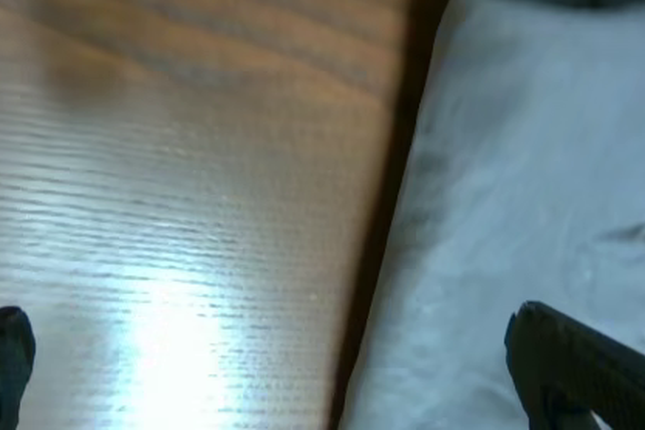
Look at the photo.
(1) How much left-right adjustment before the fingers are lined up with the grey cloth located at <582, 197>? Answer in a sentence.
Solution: Lining my fingers up with the grey cloth located at <582, 197> takes a sideways move of 13.7cm right.
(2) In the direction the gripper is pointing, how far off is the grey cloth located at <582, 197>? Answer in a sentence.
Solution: Along where the gripper points, the separation between its tips and the grey cloth located at <582, 197> is 11.7cm.
